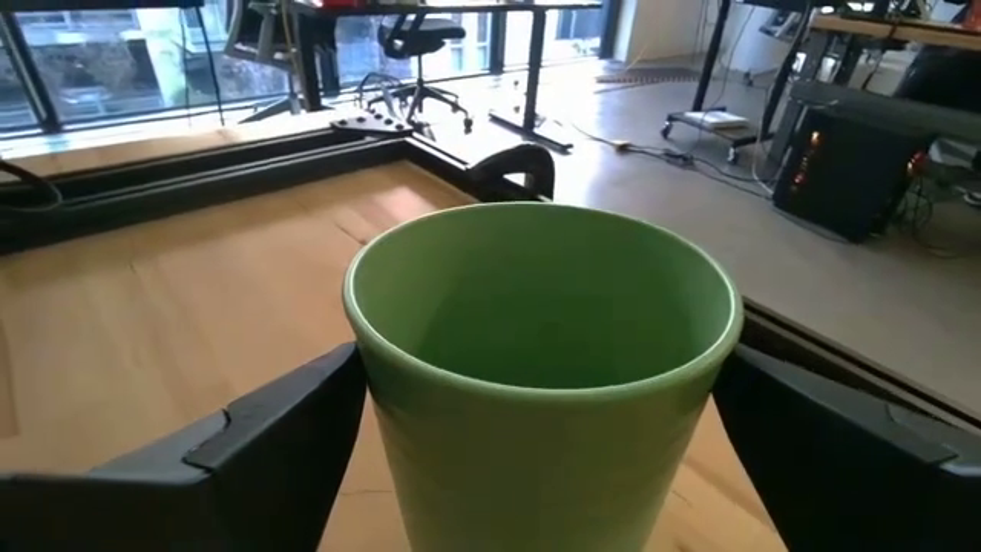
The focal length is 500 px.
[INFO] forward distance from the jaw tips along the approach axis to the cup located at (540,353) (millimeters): 36
